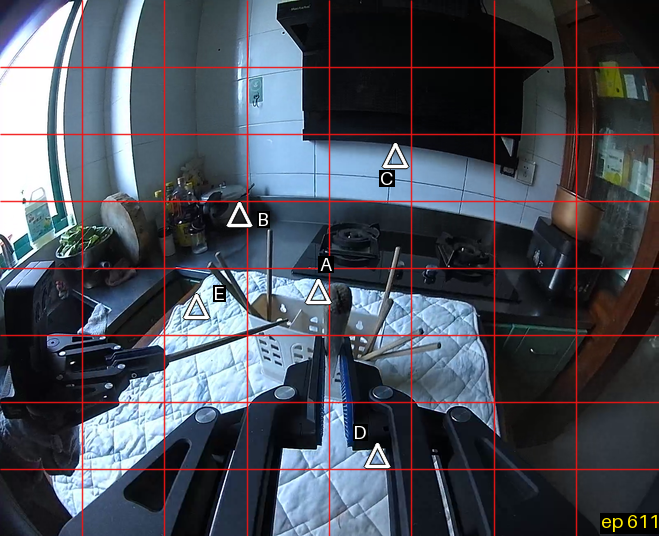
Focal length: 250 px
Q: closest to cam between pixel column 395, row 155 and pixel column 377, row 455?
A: Pixel column 377, row 455.
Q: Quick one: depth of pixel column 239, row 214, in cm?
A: 106.3 cm.
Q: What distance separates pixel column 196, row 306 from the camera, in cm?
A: 57.8 cm.
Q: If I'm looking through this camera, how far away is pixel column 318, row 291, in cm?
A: 65.1 cm.
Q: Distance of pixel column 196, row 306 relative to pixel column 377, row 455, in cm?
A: 52.4 cm.
